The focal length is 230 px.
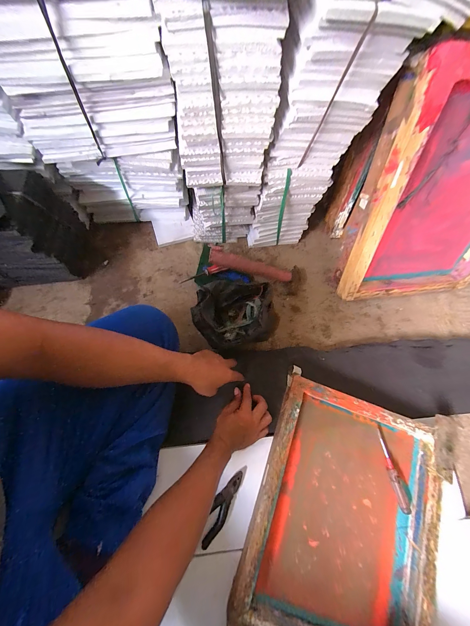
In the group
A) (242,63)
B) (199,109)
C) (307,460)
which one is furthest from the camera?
(307,460)

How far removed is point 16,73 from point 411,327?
0.974 meters

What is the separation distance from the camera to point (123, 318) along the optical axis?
492mm

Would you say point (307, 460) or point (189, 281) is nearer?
point (307, 460)

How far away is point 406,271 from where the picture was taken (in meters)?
0.652

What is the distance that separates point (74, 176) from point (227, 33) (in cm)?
45.0

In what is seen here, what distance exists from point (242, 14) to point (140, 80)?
0.215 metres

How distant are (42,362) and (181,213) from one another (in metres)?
0.521

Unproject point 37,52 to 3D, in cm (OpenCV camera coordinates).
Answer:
(-29.5, -38.9, 35.0)

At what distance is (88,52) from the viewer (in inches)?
14.35

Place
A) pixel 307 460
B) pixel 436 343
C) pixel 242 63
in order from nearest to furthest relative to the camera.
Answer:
pixel 242 63 < pixel 307 460 < pixel 436 343

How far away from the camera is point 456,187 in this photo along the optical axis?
50.0 centimetres

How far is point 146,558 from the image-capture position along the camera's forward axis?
30.4cm

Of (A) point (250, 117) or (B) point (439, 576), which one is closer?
(A) point (250, 117)

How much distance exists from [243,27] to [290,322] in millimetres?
542

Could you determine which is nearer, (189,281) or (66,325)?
(66,325)

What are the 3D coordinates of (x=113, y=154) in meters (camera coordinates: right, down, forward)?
(-0.257, -0.334, 0.495)

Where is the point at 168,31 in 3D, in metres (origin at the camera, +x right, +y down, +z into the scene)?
(-0.084, -0.355, 0.296)

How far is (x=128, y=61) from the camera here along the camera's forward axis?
1.252 ft

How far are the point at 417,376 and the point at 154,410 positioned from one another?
0.646 m

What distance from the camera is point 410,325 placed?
2.142 feet

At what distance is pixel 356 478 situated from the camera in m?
0.518

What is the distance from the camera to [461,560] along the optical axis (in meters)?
0.465
